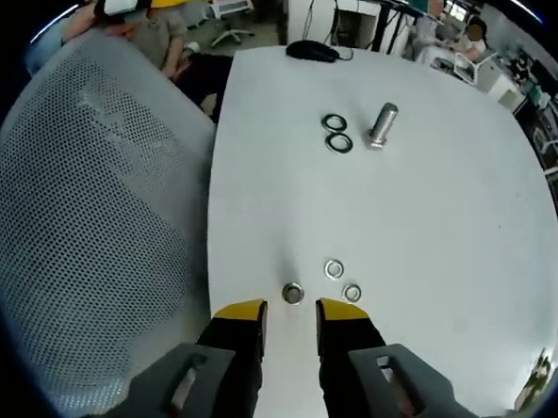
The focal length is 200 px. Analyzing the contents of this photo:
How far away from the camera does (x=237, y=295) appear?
177 millimetres

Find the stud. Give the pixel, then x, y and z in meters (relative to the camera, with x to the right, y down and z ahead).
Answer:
[381,125], at (0.118, -0.098, 0.195)

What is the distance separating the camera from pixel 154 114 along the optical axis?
165mm

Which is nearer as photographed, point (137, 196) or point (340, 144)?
point (137, 196)

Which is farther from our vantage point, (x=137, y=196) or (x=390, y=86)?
(x=390, y=86)

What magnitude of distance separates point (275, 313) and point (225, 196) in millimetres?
134

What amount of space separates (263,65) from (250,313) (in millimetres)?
407

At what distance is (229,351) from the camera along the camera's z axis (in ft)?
0.203

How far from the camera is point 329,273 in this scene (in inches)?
7.05

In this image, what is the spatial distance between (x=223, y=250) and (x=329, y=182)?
0.442 feet

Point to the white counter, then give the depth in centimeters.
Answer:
(422,176), 21.2 centimeters

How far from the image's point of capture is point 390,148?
0.752 ft

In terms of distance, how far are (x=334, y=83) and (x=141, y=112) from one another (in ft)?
0.970

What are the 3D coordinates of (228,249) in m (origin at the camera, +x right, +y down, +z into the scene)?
(-0.051, 0.041, 0.194)

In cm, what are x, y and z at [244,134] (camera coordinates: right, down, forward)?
(-4.6, -9.9, 24.7)

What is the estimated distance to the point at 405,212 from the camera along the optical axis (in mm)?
196

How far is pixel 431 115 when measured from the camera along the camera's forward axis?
0.848ft

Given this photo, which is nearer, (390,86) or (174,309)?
(174,309)

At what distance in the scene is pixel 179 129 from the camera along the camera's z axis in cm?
20.3
